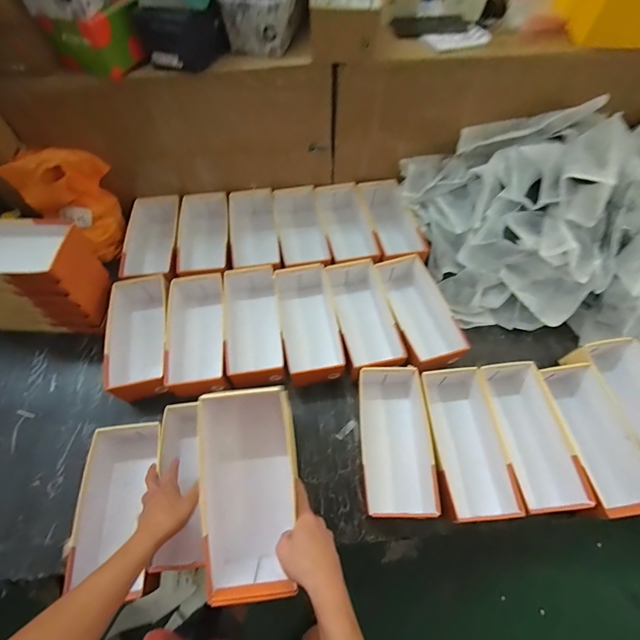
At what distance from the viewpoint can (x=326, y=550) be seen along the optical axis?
18.03 inches

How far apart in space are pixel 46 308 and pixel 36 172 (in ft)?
1.04

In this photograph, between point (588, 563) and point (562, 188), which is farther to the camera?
point (588, 563)

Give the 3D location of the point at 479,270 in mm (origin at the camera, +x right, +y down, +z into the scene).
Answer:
(405, -127, 874)

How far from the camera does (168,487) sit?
59.4 centimetres

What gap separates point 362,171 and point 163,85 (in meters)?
0.54

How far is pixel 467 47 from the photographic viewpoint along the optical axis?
2.565 feet

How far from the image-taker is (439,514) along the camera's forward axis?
60.7cm

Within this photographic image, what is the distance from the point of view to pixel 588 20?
29.56 inches

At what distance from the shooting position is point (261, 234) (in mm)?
1033

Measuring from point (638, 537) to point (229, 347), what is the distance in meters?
1.64

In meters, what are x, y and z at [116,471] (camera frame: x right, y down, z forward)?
(-0.417, 0.310, 0.706)

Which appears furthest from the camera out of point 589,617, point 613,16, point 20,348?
point 589,617

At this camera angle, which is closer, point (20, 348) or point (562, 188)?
point (562, 188)

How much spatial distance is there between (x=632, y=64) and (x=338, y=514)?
1.31 m

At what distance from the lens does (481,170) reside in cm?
90.0

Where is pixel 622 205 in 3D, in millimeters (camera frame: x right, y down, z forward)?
(686, -260, 781)

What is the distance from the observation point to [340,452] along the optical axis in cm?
74.8

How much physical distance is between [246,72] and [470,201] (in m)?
0.65

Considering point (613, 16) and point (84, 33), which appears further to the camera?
point (613, 16)

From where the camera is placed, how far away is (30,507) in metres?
0.69

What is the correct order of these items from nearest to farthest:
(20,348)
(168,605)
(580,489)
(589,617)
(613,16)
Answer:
(580,489)
(613,16)
(20,348)
(168,605)
(589,617)

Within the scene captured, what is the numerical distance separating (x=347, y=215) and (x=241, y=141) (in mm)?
386
